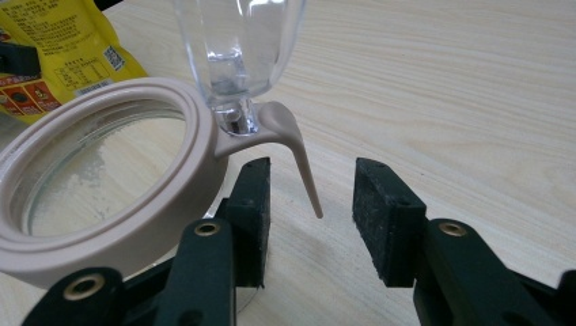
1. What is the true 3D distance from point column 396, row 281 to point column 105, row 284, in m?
Straight line: 0.068 meters.
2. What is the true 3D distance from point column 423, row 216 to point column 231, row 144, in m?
Straight line: 0.059 meters.
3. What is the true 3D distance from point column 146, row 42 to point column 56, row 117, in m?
Straight line: 0.288 meters.
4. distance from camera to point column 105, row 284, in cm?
Point column 105, row 284 sits about 5.6 centimeters away.
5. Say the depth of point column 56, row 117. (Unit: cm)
Maybe 11.2 centimeters.
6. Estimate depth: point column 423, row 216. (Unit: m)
Maybe 0.072 meters.
